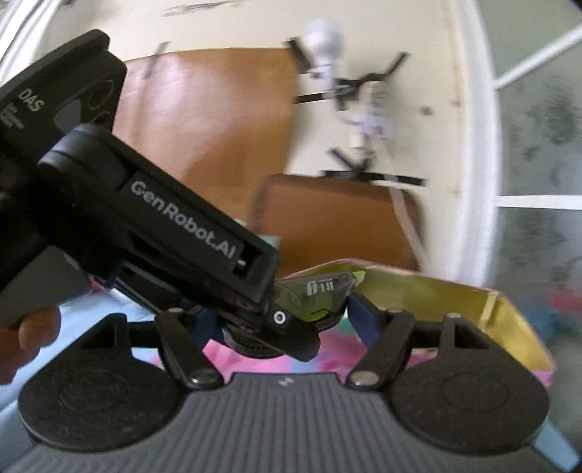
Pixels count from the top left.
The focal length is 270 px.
Q1. What distance is the dark green correction tape dispenser at [313, 302] from the camera at? Use inches. No need to be exact. Just the number.
A1. 5

Q2. the camera and the surface at [327, 246] more than 50 inches apart? Answer yes or no.
A2. No.

Q3. Which is closer to where the photo was taken from, the surface at [386, 107] or the surface at [433, 312]?
A3. surface at [433, 312]

Q4. Find the depth of the surface at [138, 120]. Use inches. No need to be exact. Just the number.
A4. 23

Q5. Camera distance of the surface at [187, 142]? Use inches. No need to be exact. Just the number.
A5. 23

Q6. depth of the surface at [325, 141]
Use inches. No need to be exact. Just the number.
A6. 22

